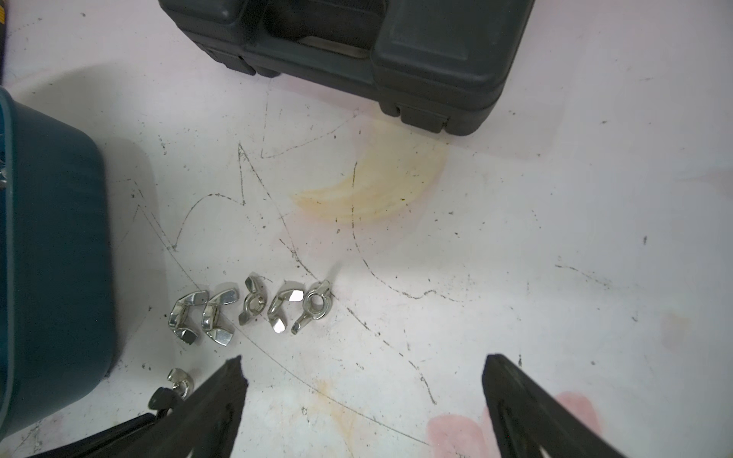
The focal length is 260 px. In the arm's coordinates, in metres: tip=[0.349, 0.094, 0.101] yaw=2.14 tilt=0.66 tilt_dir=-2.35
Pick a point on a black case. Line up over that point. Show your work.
Black case: at (431, 53)
Spot straight below the gripper: (384, 324)
Gap right in the image ≈ 0.031 m
Gap up in the image ≈ 0.133 m
Image right, in the arm's axes = (cos(yaw), sin(yaw)) = (cos(2.14), sin(2.14)) = (-0.539, 0.842)
Image up, in the arm's axes = (-sin(yaw), cos(yaw)) = (-0.842, -0.539)
Move = gap right * image right + gap up * image up = 0.031 * (-0.539, 0.842) + 0.133 * (-0.842, -0.539) = (-0.129, -0.046) m
New position = tip + move = (0.349, 0.094) + (-0.129, -0.046) = (0.220, 0.048) m
Distance to move = sqrt((-0.129)^2 + (-0.046)^2) = 0.137 m
Lined up to begin with (within 0.02 m)? 0.137 >= 0.02, so no
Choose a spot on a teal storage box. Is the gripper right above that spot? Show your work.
Teal storage box: at (59, 216)
Spot straight below the gripper: (384, 324)
Gap right in the image ≈ -0.238 m
Gap up in the image ≈ 0.070 m
Image right, in the arm's axes = (cos(yaw), sin(yaw)) = (cos(2.14), sin(2.14)) = (-0.539, 0.842)
Image up, in the arm's axes = (-sin(yaw), cos(yaw)) = (-0.842, -0.539)
Move = gap right * image right + gap up * image up = -0.238 * (-0.539, 0.842) + 0.070 * (-0.842, -0.539) = (0.069, -0.238) m
New position = tip + move = (0.349, 0.094) + (0.069, -0.238) = (0.418, -0.144) m
Distance to move = sqrt(0.069^2 + (-0.238)^2) = 0.248 m
Lined up (within 0.02 m)? 0.248 >= 0.02, so no
